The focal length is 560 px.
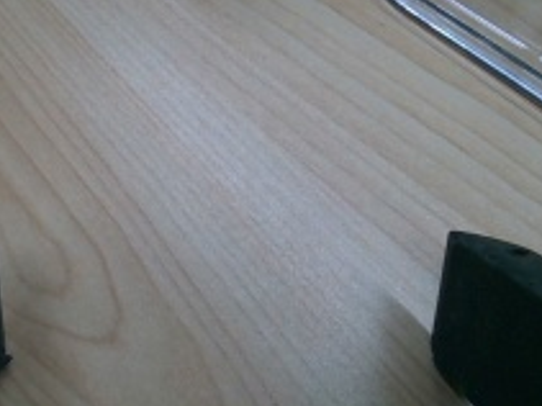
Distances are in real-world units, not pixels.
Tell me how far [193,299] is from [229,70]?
0.059 m

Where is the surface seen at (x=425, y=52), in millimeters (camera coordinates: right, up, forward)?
(37, 37, 148)

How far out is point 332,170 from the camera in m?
0.125

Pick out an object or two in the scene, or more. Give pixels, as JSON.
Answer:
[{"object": "clear flat tray", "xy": [525, 70]}]

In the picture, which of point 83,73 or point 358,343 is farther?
point 83,73

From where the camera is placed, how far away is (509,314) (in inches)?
3.06

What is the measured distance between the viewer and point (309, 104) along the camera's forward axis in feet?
0.438

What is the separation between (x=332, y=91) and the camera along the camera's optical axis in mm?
137

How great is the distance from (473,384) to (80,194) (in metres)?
0.078

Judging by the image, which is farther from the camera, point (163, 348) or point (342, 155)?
point (342, 155)

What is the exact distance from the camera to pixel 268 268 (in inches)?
4.33

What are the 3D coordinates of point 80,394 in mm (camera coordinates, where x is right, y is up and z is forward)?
(-33, -33, 91)

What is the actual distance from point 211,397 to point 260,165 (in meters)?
0.050

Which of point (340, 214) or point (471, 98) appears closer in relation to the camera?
point (340, 214)

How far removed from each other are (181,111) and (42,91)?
0.033 meters

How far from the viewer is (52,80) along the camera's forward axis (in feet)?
0.413

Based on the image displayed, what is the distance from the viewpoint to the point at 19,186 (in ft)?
0.361

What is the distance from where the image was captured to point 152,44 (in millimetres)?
136
